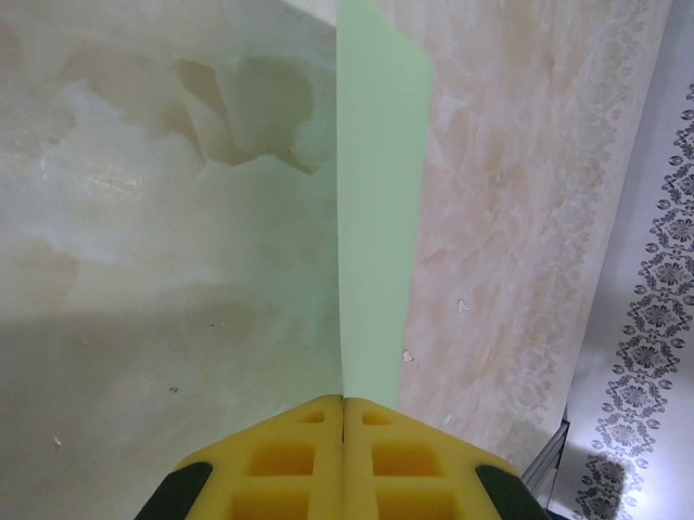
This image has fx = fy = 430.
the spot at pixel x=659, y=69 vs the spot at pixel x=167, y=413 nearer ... The spot at pixel x=167, y=413
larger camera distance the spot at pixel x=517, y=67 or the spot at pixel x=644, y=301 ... The spot at pixel x=644, y=301
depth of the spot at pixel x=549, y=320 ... 39.2 cm
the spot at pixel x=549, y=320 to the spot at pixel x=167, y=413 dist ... 37.2 cm
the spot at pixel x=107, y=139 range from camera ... 8.0 cm
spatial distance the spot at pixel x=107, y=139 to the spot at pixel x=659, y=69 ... 71.7 cm
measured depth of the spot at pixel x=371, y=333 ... 16.1 cm
